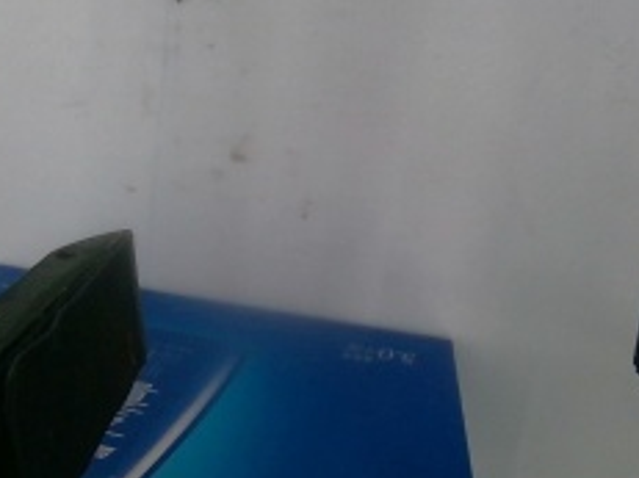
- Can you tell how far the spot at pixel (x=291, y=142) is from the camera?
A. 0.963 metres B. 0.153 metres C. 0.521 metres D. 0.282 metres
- D
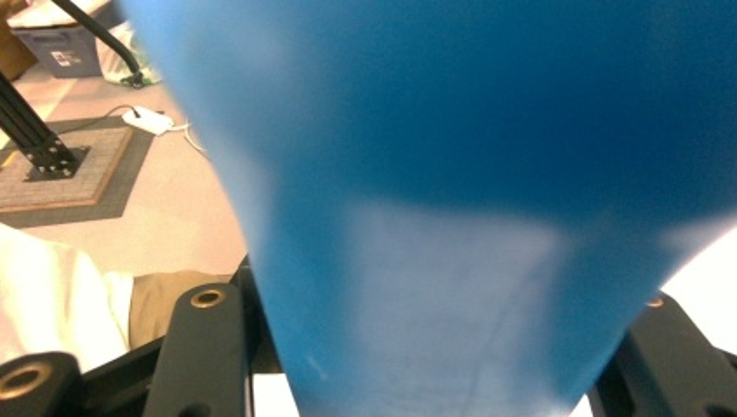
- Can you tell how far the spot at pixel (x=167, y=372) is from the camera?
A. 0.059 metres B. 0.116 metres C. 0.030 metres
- A
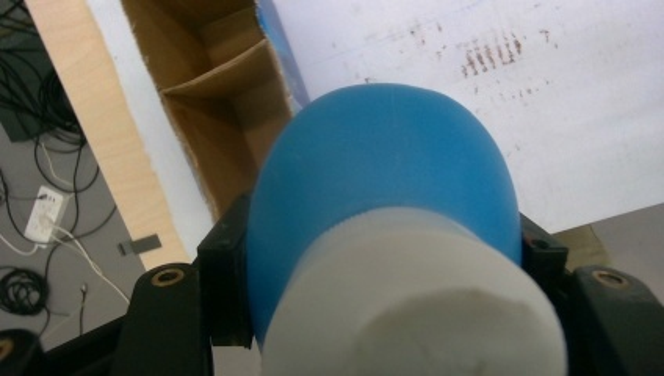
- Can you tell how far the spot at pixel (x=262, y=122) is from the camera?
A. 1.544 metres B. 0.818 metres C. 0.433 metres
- C
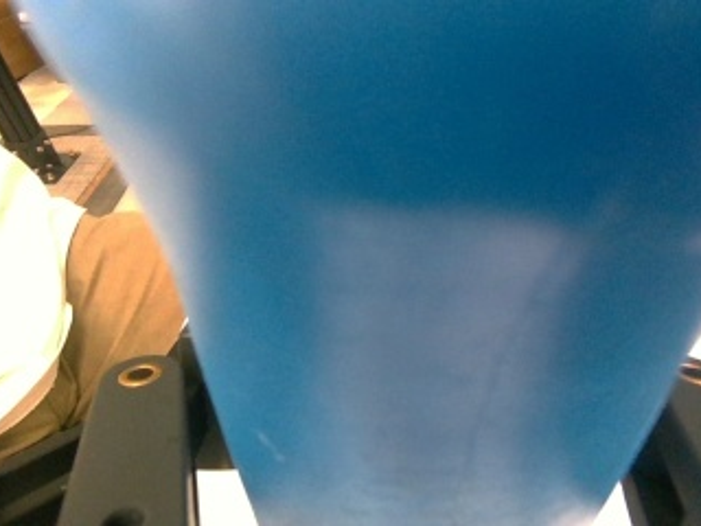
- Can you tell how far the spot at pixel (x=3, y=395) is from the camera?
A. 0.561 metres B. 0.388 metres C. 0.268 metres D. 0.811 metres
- C
